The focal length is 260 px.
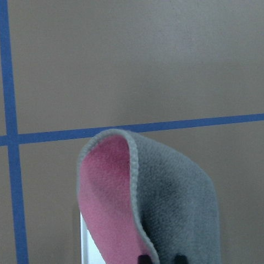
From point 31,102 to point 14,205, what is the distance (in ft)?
0.34

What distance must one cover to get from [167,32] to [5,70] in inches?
7.85

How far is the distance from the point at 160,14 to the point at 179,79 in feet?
0.29

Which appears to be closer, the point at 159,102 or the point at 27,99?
the point at 27,99

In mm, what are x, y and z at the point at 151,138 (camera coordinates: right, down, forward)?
(24, 8, 305)

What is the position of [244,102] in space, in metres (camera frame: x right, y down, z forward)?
(0.160, -0.043, 0.356)

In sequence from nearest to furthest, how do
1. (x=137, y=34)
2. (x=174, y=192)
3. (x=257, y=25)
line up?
(x=174, y=192) → (x=137, y=34) → (x=257, y=25)

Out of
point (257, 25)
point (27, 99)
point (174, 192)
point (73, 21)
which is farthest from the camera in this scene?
point (257, 25)

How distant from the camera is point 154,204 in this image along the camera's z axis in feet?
0.54

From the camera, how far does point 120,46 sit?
30.9cm

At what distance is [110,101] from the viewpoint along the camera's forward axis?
0.29 meters

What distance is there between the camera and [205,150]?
0.33 meters

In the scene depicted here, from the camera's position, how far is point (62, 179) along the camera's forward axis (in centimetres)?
26.8

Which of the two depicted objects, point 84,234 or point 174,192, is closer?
point 174,192

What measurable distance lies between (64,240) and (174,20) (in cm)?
29.7

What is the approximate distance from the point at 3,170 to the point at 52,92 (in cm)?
9.1

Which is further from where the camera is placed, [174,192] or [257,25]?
[257,25]

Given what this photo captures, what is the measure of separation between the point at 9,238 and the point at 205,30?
342 mm

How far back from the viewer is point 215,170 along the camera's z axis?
32.5 centimetres

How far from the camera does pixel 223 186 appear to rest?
326 mm

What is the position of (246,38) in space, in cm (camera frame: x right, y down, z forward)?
(17.0, -13.9, 37.4)

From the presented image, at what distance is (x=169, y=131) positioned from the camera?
0.31 m

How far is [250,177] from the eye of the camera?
34.1cm
